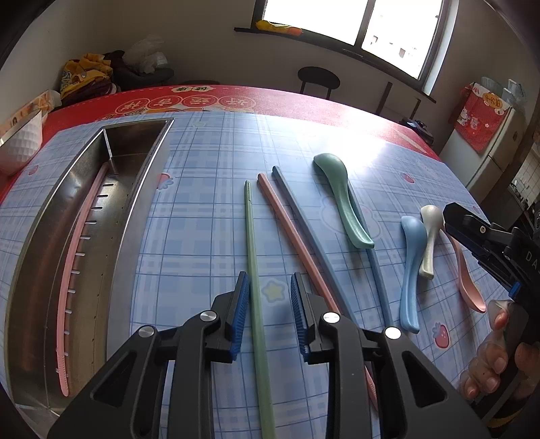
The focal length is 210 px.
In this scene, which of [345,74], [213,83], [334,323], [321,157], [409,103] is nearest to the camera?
[334,323]

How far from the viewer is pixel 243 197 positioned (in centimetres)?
17.9

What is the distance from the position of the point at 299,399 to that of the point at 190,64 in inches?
50.73

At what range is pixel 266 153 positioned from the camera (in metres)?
0.232

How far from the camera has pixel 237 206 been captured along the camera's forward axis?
0.171m

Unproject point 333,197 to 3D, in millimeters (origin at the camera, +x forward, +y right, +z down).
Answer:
(203, 66, -28)

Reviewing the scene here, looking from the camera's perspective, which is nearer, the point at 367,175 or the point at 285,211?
the point at 285,211

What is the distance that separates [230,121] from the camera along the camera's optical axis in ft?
0.905

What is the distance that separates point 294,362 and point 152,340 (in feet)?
0.266

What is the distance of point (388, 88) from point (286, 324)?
156.8 cm

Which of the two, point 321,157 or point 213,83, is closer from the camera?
point 321,157

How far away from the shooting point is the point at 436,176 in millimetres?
332

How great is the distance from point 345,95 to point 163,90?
114.3 cm

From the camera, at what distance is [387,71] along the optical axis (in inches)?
36.44

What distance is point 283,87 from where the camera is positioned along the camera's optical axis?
39.97 inches

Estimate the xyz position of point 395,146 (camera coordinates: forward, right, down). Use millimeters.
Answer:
(365, 275, -168)

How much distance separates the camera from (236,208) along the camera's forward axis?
169 millimetres

